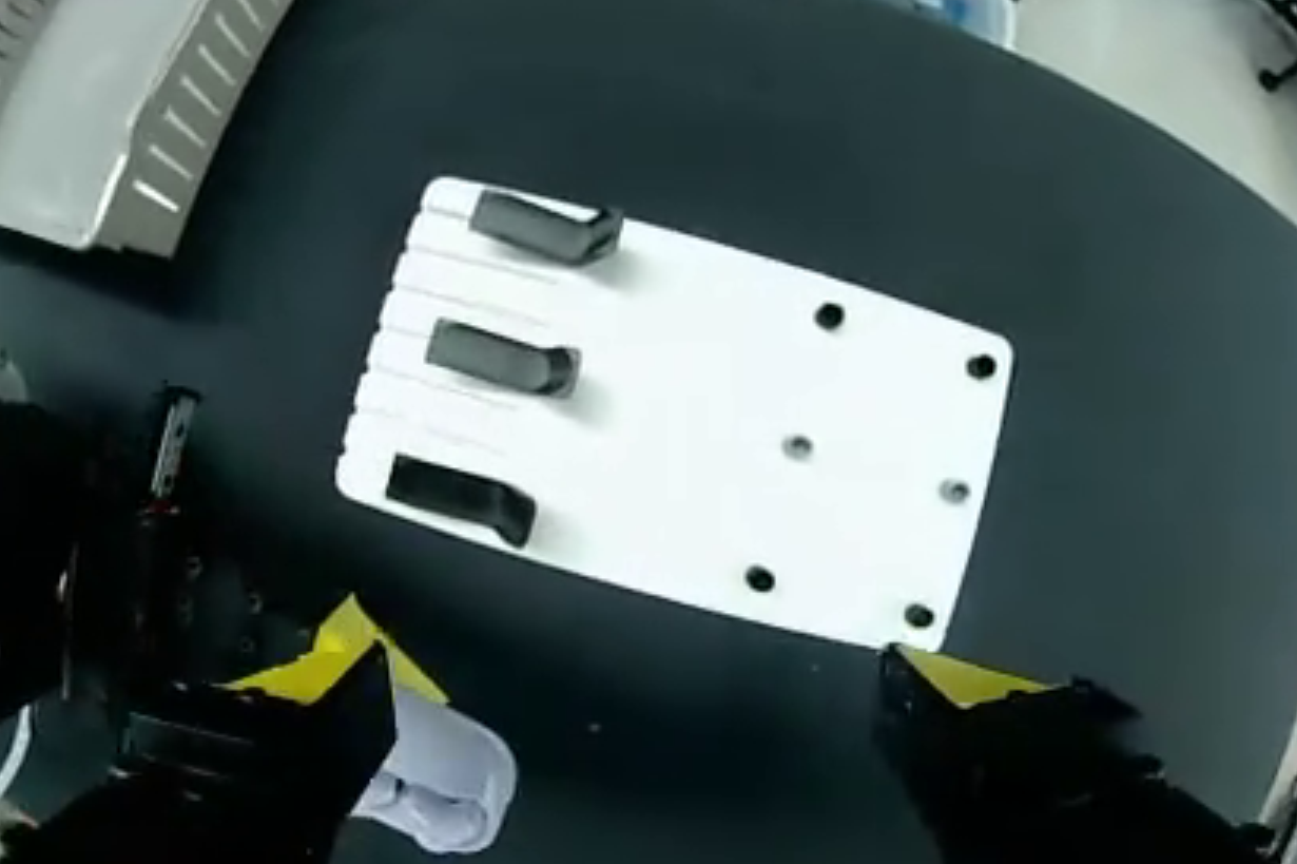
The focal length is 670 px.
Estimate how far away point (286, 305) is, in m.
0.309
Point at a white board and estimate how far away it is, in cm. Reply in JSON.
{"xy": [732, 438], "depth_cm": 29.2}
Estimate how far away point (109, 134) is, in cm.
32.3
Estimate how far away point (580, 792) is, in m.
0.289
